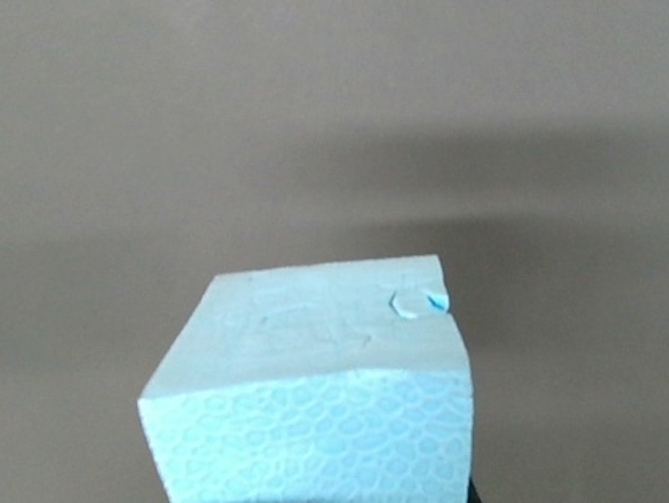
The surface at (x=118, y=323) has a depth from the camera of 0.346 meters.
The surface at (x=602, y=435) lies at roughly 0.357 meters from the camera.
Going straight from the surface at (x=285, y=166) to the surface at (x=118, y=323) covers 0.128 meters.
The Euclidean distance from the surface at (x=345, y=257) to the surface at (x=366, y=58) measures 0.101 meters.
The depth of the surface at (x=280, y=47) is 0.295 meters.
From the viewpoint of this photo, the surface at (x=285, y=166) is 0.313 meters away.
